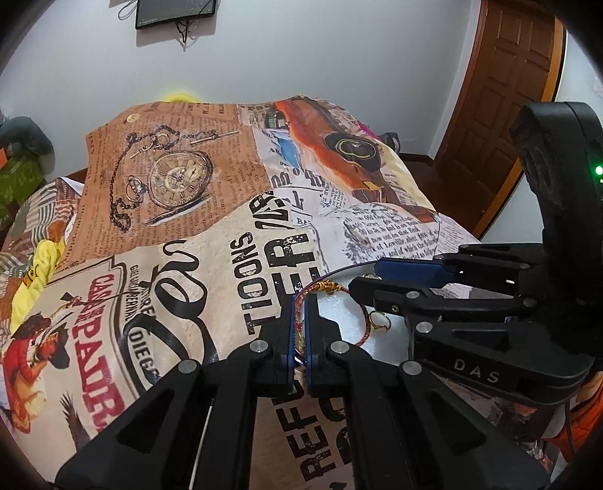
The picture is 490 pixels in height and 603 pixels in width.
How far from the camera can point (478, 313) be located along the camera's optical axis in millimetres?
72

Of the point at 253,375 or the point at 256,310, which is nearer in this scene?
the point at 253,375

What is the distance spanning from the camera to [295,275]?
0.613 ft

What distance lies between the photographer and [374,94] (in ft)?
4.254

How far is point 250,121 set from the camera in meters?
0.564

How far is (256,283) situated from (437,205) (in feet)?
5.488

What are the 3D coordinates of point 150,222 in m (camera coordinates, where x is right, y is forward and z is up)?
(-0.248, 0.321, 0.034)

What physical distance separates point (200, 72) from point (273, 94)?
0.438 meters

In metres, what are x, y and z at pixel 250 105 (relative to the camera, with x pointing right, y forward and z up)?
(-0.161, 0.621, 0.429)

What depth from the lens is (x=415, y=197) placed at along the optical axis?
512mm

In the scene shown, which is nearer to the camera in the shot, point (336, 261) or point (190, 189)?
point (336, 261)

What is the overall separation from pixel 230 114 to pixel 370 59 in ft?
3.767

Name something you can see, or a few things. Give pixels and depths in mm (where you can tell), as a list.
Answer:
- wooden door [501, 105]
- round metal tin [354, 324]: 150 mm

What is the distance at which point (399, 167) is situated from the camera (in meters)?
0.568

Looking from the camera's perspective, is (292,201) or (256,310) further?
(292,201)

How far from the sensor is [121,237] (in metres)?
0.294

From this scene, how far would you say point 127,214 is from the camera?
0.307 meters

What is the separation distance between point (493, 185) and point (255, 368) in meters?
1.991
